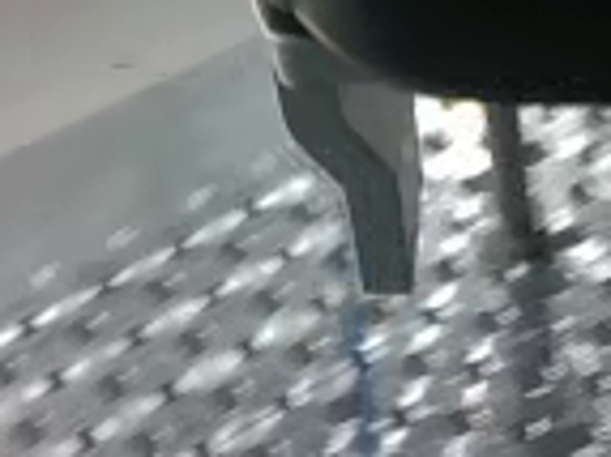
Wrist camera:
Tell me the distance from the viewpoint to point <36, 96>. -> Approximately 1514 mm
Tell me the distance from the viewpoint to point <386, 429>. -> Approximately 294 mm
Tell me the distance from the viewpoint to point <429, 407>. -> Approximately 295 mm
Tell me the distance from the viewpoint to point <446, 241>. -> Approximately 325 mm
